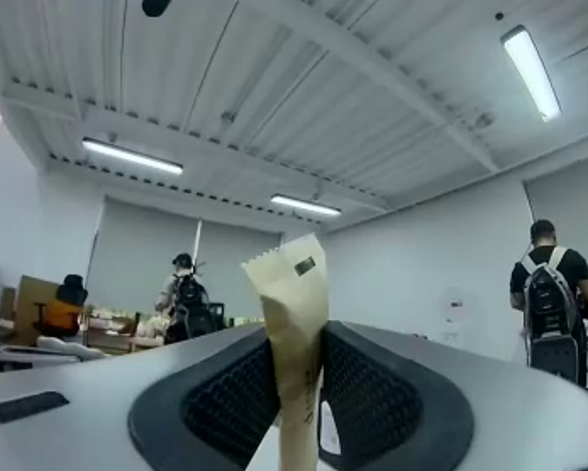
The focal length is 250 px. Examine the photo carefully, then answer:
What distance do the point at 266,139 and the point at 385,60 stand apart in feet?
5.035

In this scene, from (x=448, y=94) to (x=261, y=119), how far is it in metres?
1.789

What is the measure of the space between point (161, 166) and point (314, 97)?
1.889m

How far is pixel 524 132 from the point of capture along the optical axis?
2.127 metres

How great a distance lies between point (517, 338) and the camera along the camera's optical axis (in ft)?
7.689

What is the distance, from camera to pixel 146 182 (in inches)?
155.53

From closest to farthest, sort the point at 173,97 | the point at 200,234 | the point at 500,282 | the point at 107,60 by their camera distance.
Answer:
the point at 107,60, the point at 173,97, the point at 500,282, the point at 200,234

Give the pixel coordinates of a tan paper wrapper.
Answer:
[292,338]

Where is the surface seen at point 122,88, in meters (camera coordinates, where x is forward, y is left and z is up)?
(1.934, 1.654, 1.326)

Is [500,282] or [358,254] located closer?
[500,282]

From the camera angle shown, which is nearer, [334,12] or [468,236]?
[334,12]

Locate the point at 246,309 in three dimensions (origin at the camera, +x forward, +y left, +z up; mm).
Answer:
(4813, 893, -1400)

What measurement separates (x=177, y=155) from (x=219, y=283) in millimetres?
2449

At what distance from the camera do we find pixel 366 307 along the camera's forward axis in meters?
4.403

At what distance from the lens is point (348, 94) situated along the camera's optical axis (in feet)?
6.444

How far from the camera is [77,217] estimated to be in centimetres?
345.7

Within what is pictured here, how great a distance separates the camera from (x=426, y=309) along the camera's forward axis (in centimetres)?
345.7

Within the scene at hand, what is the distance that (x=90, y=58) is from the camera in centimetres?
154.2
